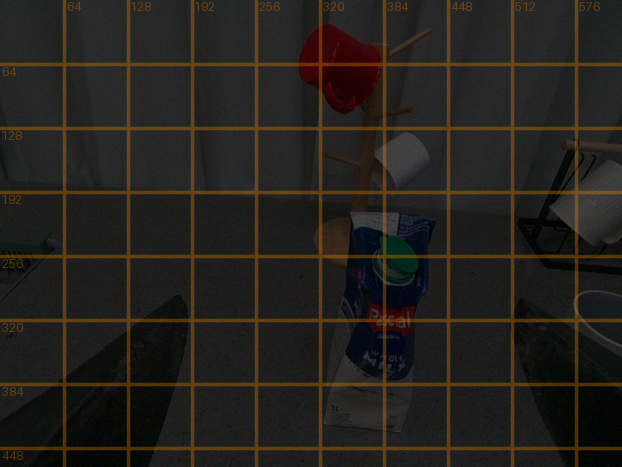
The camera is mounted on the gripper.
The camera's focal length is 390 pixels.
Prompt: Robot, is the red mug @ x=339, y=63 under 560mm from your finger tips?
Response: yes

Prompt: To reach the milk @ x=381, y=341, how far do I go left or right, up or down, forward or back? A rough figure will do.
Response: Go 39mm right, 128mm down and 118mm forward.

